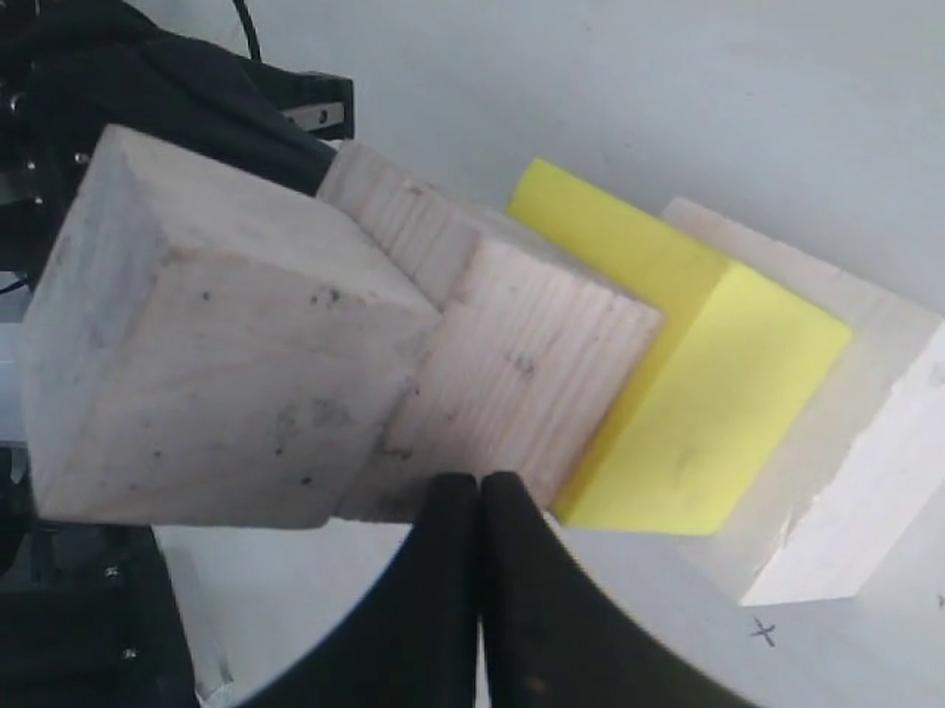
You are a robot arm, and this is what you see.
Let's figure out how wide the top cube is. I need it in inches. Approx. 2.1 in.
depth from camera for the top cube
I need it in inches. Approx. 3.4 in.
